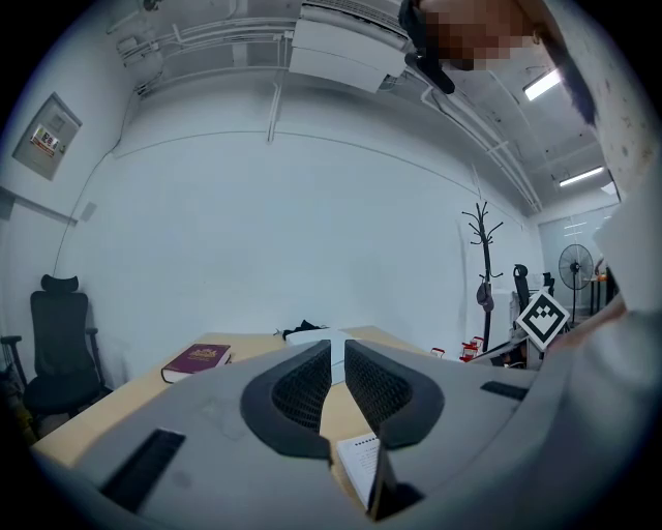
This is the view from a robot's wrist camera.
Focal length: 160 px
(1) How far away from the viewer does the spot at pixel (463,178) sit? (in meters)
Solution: Around 1.501 meters.
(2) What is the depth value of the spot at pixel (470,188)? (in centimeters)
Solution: I'd say 151.2 centimeters.
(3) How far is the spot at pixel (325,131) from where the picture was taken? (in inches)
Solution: Its depth is about 40.2 inches.
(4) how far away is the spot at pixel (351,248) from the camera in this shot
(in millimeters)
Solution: About 967 millimeters from the camera.
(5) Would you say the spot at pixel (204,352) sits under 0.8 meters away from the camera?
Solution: Yes
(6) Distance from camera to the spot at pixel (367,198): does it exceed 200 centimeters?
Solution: No
